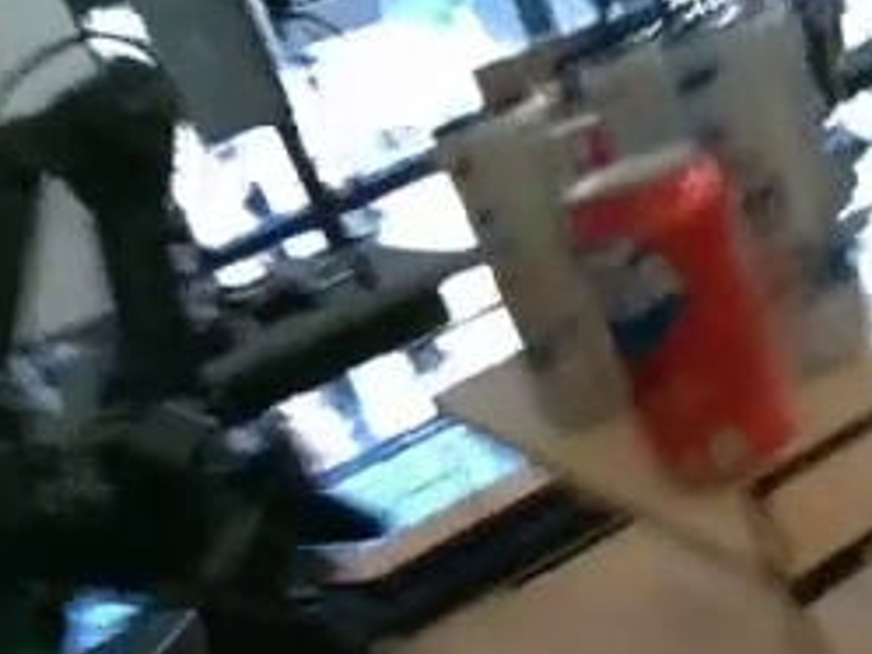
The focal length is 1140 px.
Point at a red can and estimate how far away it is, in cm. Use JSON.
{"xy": [656, 243], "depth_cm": 40.4}
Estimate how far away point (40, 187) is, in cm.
64.4
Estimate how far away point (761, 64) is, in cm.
45.8
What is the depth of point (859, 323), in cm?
50.7
